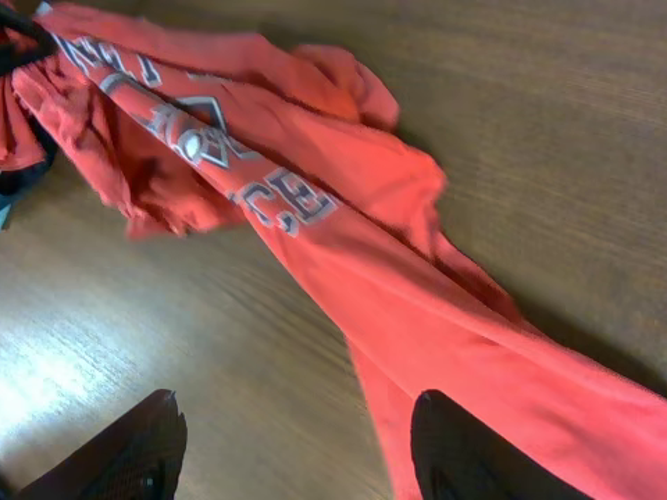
Comparing the spot at x=420, y=200 and the spot at x=660, y=407, the more distant object is the spot at x=420, y=200.
Seen from the camera, the spot at x=514, y=143 lies at a depth of 14.8 inches.
From where the picture was taken, the spot at x=653, y=214 is about 13.4 inches away.
